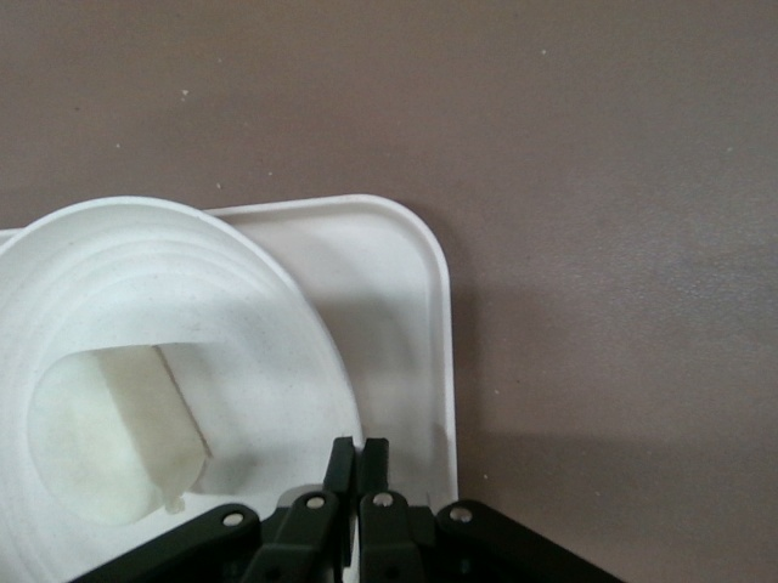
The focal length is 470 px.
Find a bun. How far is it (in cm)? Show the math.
Pixel: (116, 432)
Edge pixels: (73, 354), (149, 512)
Span in the image = sqrt((149 - 73)**2 + (512 - 354)**2) = 175 px
True span ~ 6.0 cm
Distance = focal length * true span / span in the image = 470 * 6.0 / 175 = 16.1 cm
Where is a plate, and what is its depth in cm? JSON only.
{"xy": [184, 261], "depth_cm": 18.6}
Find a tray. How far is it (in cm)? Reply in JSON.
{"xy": [401, 261], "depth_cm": 17.4}
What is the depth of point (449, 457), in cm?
16.6
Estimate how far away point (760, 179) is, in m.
0.155
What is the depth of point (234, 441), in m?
0.188
